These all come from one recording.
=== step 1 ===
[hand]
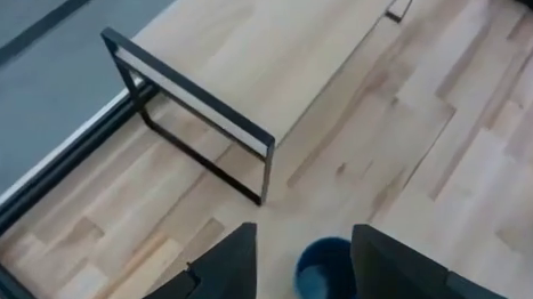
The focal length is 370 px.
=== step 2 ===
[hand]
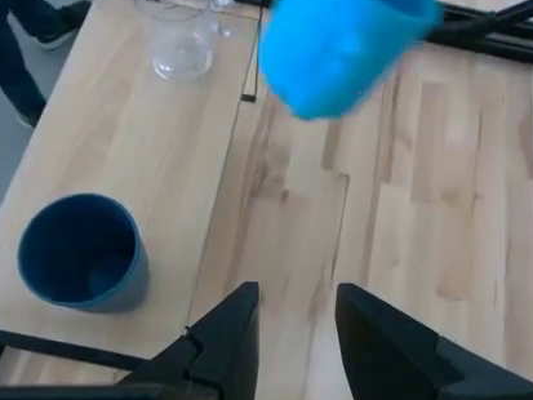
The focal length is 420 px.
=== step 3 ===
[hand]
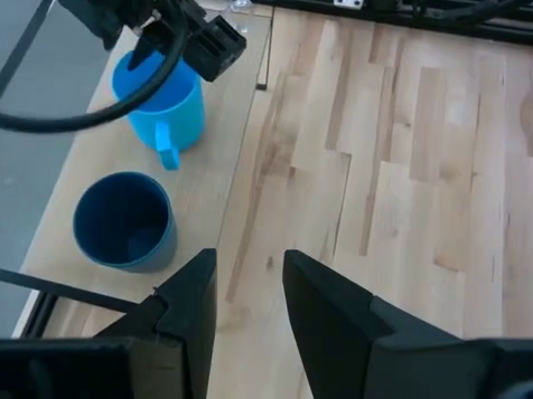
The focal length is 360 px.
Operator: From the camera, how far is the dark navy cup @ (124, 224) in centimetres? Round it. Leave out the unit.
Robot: 36
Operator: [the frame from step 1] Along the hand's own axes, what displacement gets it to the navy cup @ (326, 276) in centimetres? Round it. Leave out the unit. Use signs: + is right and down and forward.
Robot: 6, 22, 29
